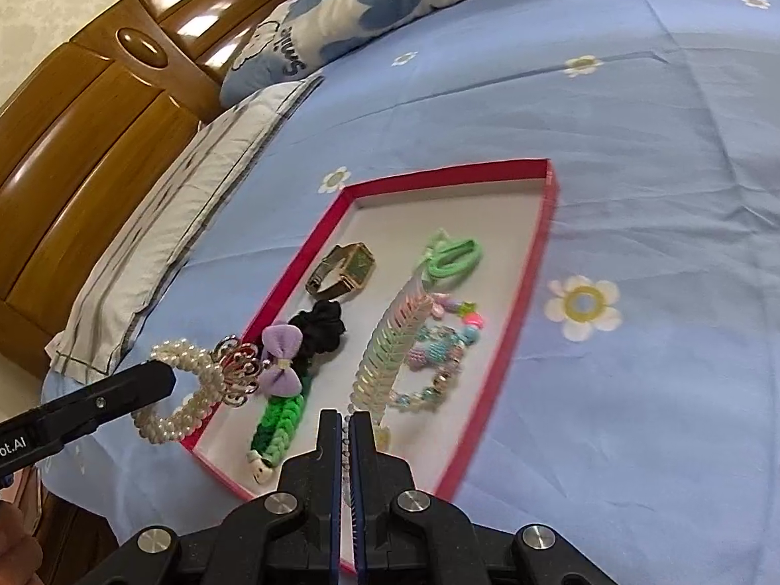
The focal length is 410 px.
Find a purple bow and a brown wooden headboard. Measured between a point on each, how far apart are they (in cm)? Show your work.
Purple bow: at (281, 338), depth: about 27.6 cm
Brown wooden headboard: at (16, 224), depth: about 74.1 cm
Gap in the image plane: about 78.1 cm
Depth gap = 74.1 - 27.6 = 46.5 cm
Distance = sqrt(gap in the image plane^2 + depth gap^2) = sqrt(78.1^2 + 46.5^2) = 90.9 cm
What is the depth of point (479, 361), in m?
0.23
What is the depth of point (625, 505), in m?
0.13
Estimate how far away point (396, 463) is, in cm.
9.9
